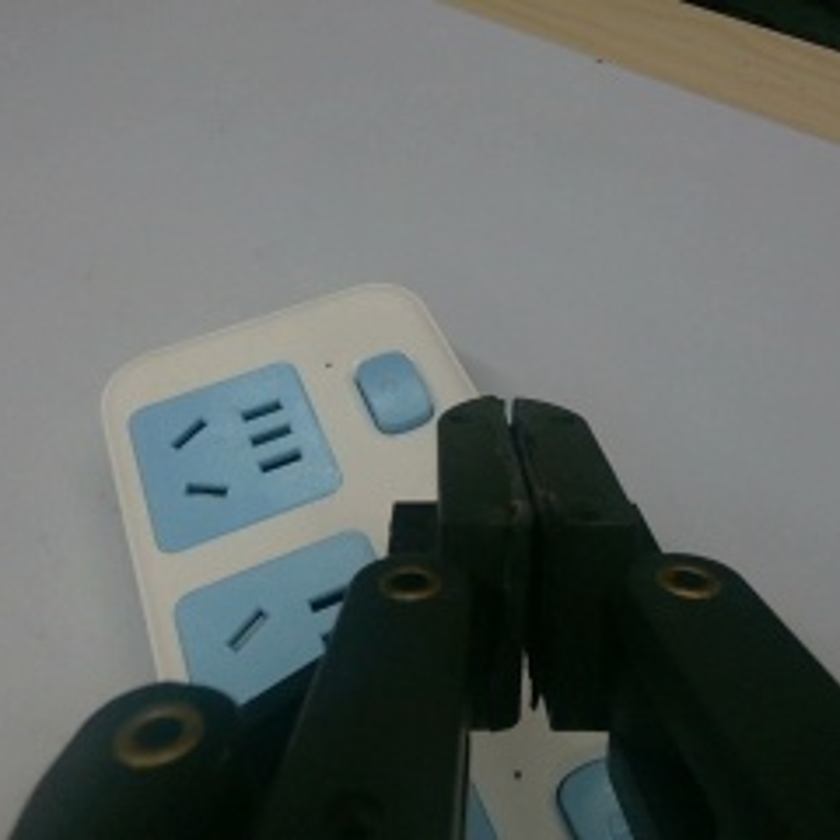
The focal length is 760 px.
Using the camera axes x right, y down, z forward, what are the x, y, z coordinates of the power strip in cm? (-3.3, -0.1, 14.6)
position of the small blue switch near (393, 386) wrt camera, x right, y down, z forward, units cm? (-0.9, -0.7, 14.8)
